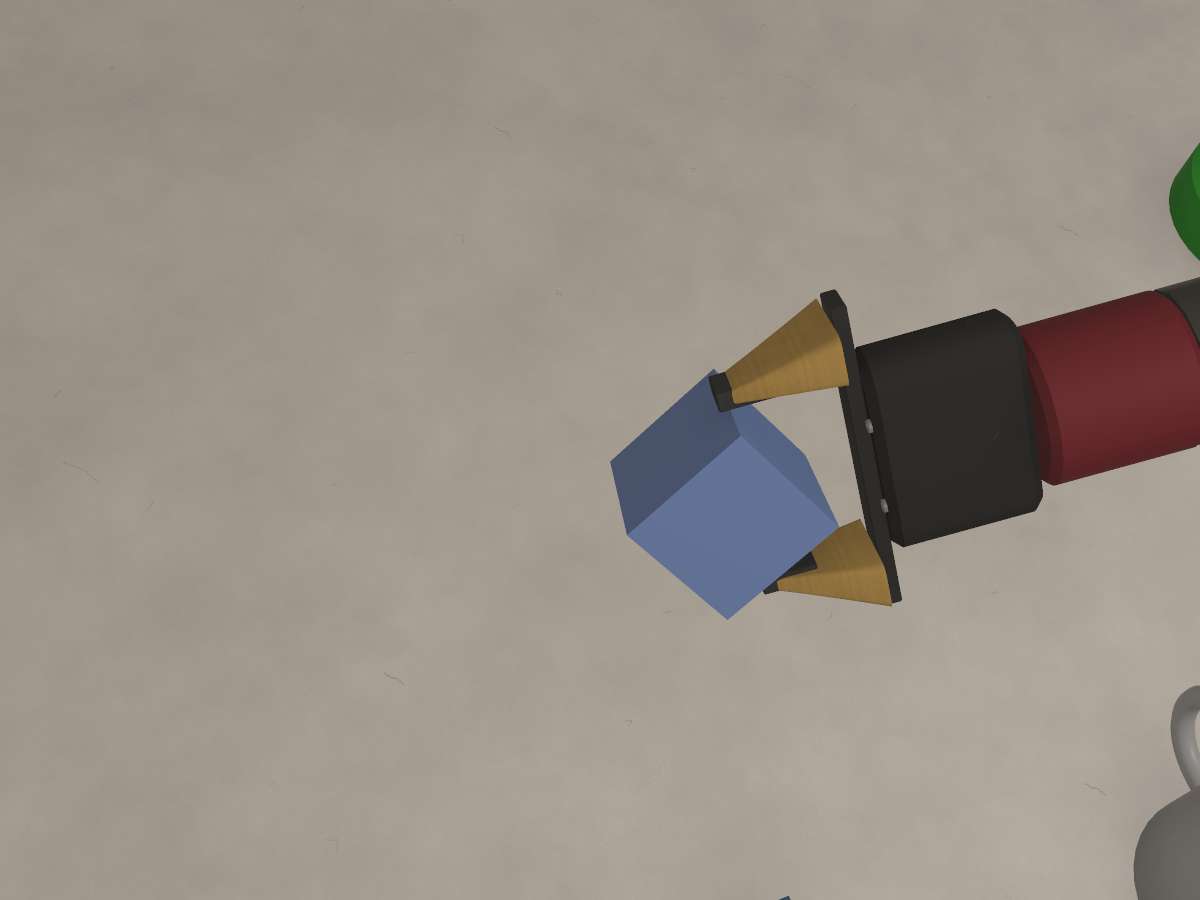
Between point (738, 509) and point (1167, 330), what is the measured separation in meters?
0.159

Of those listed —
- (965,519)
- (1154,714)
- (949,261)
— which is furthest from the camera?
(949,261)

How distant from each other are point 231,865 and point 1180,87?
2.217 ft

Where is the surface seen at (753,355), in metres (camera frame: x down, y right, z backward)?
(-0.033, 0.054, -0.524)

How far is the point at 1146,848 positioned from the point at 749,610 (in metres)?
0.195

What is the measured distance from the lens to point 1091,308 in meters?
0.531

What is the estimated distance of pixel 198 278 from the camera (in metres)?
0.726

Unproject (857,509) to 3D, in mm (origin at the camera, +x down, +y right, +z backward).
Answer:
(28, 123, -708)

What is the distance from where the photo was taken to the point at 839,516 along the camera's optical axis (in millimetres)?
705

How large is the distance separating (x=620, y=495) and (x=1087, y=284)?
14.66 inches

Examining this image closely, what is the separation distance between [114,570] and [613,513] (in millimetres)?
223

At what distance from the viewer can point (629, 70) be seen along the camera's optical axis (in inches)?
32.50

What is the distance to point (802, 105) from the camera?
0.828m

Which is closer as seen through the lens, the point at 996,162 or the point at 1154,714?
the point at 1154,714

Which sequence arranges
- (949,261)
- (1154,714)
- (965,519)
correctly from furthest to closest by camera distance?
(949,261) → (1154,714) → (965,519)

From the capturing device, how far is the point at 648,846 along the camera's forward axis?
619 mm

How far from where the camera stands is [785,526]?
20.47 inches

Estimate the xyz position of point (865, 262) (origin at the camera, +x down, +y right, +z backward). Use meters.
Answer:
(-0.098, 0.139, -0.780)

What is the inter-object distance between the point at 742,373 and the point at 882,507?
0.074m

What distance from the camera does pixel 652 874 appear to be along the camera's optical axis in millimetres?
613

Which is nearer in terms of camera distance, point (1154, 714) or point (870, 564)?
point (870, 564)

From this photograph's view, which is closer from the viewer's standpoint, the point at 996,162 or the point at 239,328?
the point at 239,328

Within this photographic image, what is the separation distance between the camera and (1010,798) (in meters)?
0.648
